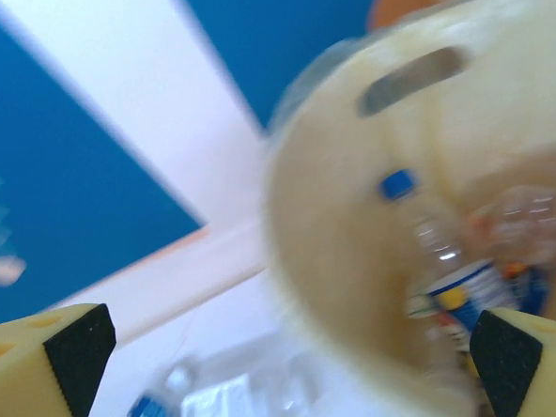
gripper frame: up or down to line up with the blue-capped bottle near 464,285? Down.
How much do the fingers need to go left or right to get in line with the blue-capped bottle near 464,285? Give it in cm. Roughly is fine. Right by 12 centimetres.
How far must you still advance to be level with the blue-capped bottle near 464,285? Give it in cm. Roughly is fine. 14 centimetres.
